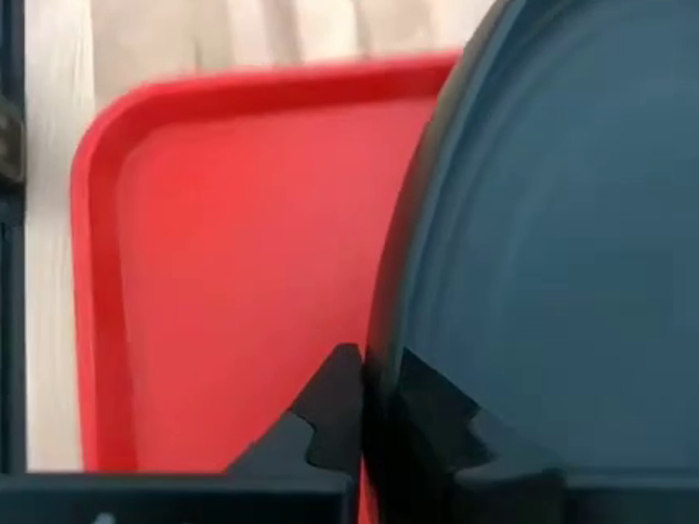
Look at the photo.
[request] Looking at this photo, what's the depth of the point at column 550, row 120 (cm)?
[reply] 12.2 cm
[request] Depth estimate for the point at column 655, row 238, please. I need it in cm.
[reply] 13.9 cm
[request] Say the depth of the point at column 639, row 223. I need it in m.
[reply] 0.136 m
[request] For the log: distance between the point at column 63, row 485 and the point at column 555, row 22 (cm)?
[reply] 12.5 cm
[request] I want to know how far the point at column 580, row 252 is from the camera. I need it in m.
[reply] 0.130 m
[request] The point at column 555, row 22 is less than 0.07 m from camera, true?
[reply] No
